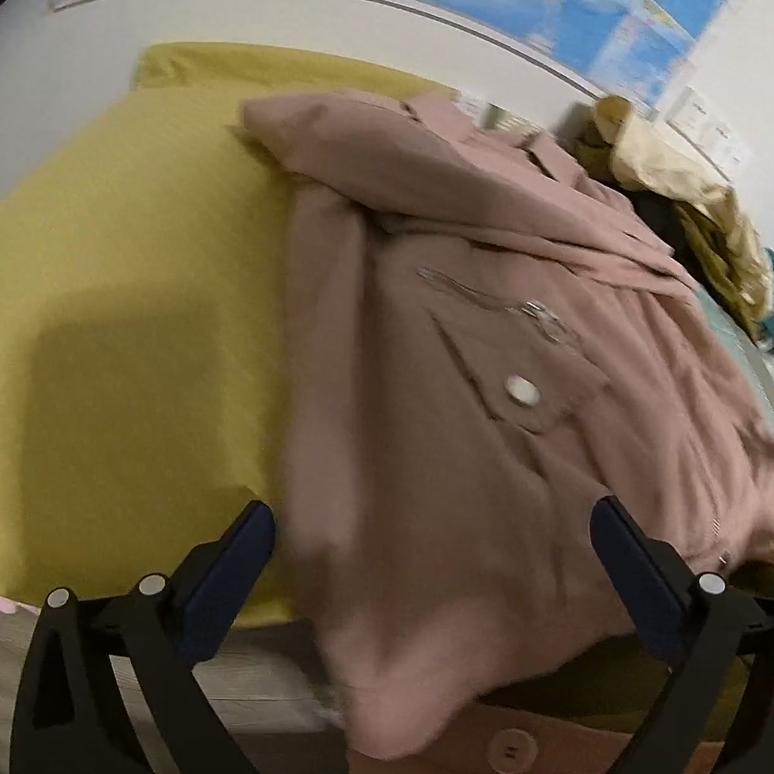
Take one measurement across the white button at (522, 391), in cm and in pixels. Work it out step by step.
True size ~ 1.7 cm
Endpoints: (507, 380), (538, 402)
Size in the image = sqrt((538 - 507)**2 + (402 - 380)**2) = 38 px
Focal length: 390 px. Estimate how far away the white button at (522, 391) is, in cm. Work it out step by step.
Distance = focal length * true size / size in the image = 390 * 1.7 / 38 = 17.4 cm
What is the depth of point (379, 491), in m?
0.13
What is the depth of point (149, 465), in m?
0.10
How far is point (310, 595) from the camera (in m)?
0.10
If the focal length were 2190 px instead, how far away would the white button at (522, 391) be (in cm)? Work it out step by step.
Distance = focal length * true size / size in the image = 2190 * 1.7 / 38 = 98.0 cm
